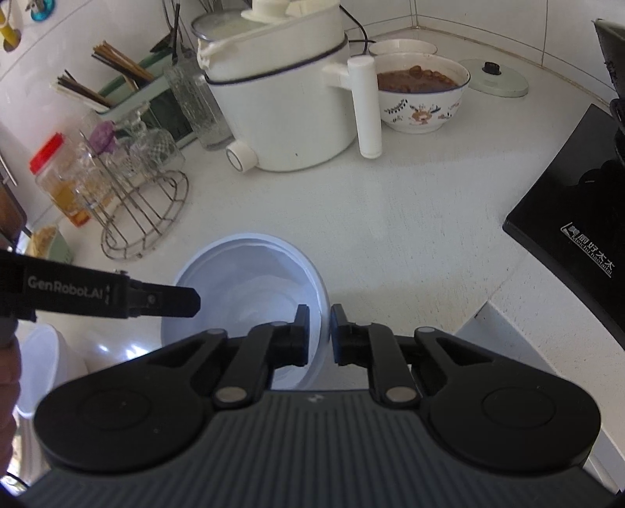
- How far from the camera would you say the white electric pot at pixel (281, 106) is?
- approximately 10.4 in
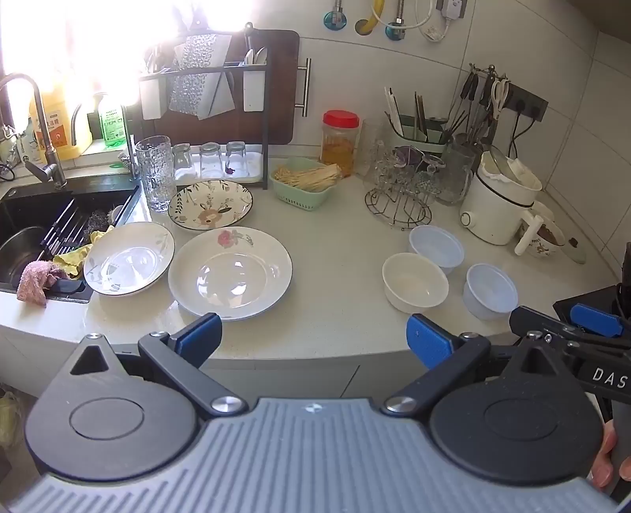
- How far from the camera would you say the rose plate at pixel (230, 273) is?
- approximately 19.1 in
